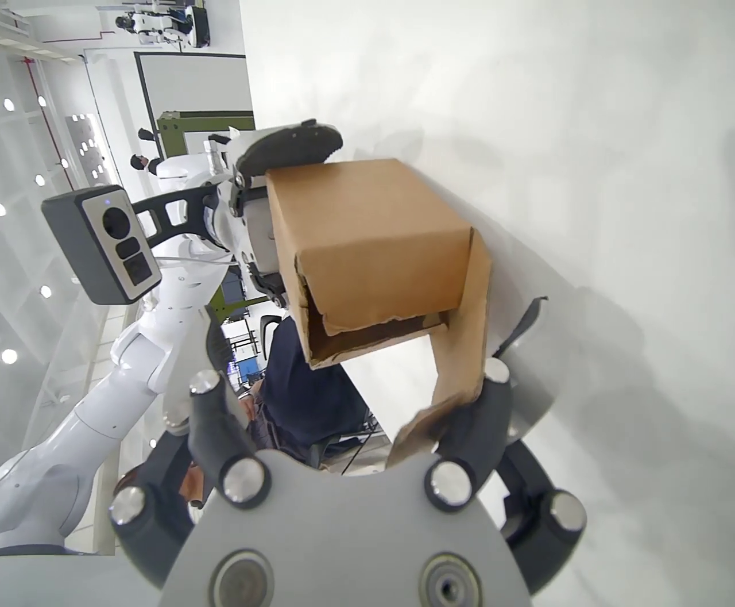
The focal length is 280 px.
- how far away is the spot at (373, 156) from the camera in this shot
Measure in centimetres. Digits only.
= 19.2
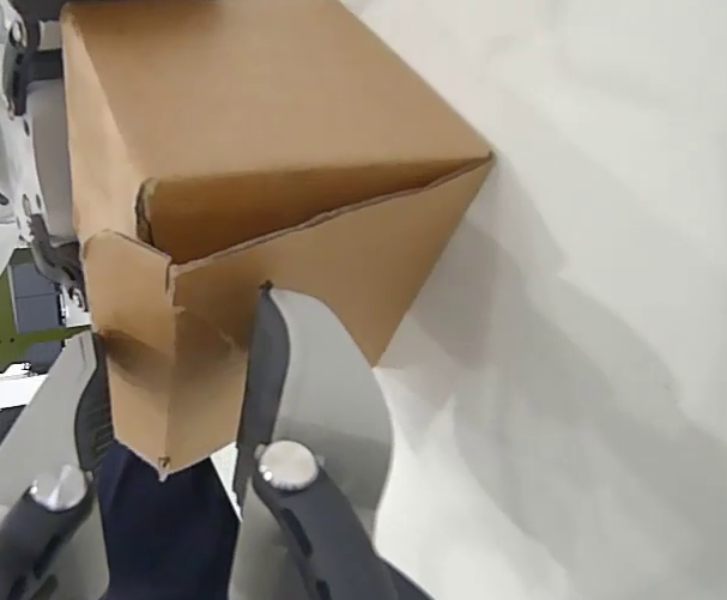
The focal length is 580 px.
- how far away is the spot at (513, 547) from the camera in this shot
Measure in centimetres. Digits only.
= 14.7
